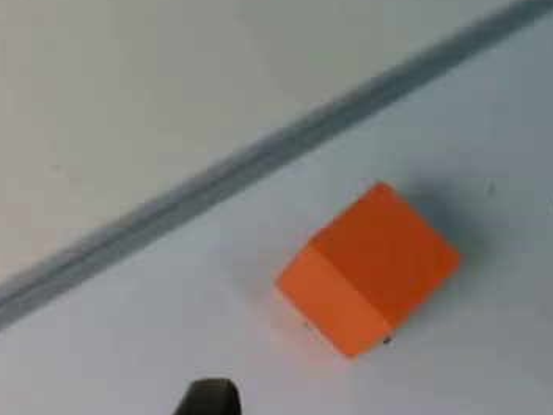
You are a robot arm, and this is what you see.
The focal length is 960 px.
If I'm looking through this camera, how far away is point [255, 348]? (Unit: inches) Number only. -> 16.6
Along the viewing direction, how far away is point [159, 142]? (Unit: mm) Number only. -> 458
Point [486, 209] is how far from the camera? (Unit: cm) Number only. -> 49.0
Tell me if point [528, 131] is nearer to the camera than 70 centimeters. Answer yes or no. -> Yes.
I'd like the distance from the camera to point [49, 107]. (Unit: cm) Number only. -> 45.2
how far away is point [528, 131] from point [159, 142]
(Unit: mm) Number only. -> 204
